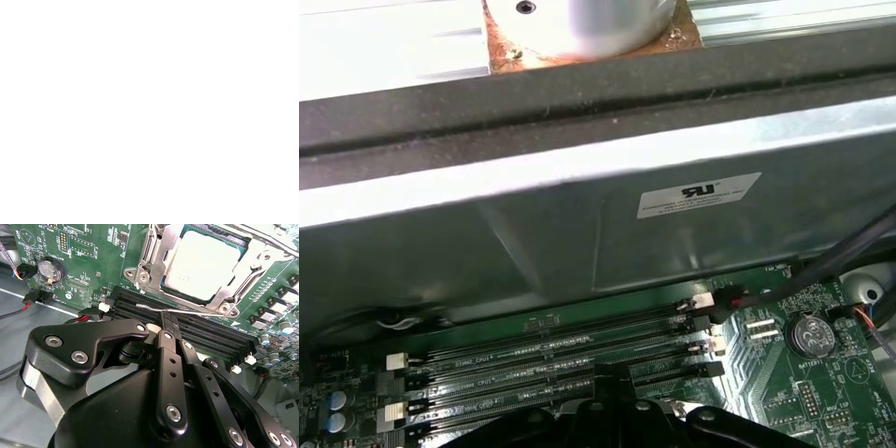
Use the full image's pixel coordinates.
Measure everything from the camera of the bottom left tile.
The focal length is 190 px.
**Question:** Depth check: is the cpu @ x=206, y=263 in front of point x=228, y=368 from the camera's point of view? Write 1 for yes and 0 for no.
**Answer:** 1

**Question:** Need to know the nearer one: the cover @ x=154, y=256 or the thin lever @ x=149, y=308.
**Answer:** the cover

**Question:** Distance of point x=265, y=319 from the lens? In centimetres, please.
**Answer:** 14.8 centimetres

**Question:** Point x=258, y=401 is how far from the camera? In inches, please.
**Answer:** 7.4 inches

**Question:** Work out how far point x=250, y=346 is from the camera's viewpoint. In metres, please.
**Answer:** 0.171 metres

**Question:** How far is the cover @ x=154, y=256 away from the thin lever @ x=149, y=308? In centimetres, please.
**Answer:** 4.8 centimetres

